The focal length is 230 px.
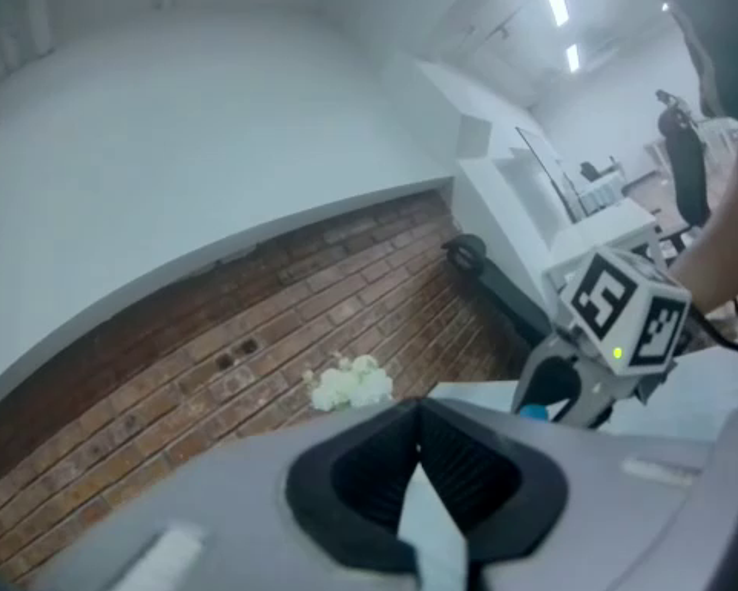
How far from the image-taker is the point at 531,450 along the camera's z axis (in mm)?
57

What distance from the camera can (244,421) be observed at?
1.728ft

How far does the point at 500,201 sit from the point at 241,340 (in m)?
1.326

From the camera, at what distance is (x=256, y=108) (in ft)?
2.069

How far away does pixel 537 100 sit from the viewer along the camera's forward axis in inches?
119.01

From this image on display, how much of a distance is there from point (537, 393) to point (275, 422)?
59.6 cm

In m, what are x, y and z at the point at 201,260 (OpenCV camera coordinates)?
(-0.419, -0.083, 0.525)

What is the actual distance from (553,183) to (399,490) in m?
2.422

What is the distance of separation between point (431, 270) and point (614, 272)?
0.822 m

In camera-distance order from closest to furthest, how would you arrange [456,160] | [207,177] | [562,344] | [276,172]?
[562,344]
[207,177]
[276,172]
[456,160]

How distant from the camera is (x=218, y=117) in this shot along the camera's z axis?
562mm

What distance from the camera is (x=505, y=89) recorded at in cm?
262.8

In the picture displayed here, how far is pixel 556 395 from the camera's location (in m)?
0.185

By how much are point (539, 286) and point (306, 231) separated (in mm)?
1131

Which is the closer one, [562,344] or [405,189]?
[562,344]

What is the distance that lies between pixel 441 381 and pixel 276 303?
2.010ft

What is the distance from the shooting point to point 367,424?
0.284ft

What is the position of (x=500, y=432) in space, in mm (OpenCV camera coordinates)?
(47, 52, 71)

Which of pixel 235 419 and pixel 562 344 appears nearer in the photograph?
pixel 562 344

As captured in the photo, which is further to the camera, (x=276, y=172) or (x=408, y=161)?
(x=408, y=161)

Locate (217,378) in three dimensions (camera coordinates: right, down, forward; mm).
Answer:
(-383, 207, 528)

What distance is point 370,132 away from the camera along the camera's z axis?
33.23 inches

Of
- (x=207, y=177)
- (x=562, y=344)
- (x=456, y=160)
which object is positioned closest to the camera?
(x=562, y=344)
